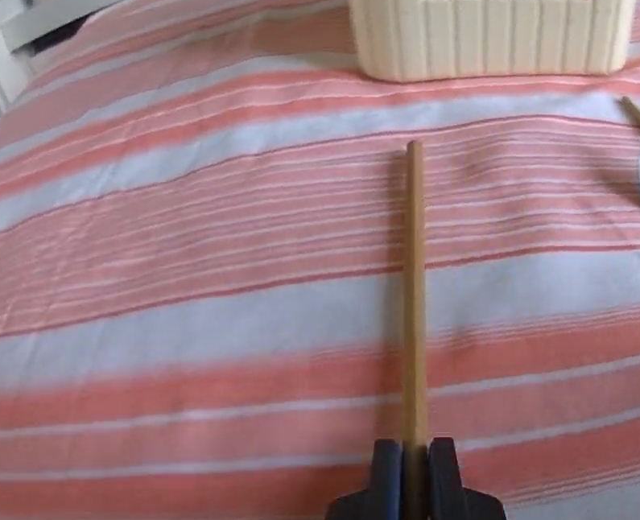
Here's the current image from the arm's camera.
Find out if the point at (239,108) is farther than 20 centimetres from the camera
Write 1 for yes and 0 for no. 1
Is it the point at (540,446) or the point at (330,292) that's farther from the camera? The point at (330,292).
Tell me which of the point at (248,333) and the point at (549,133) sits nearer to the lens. The point at (248,333).
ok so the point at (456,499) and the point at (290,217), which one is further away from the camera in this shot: The point at (290,217).
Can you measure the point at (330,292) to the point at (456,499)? 9.2 centimetres.
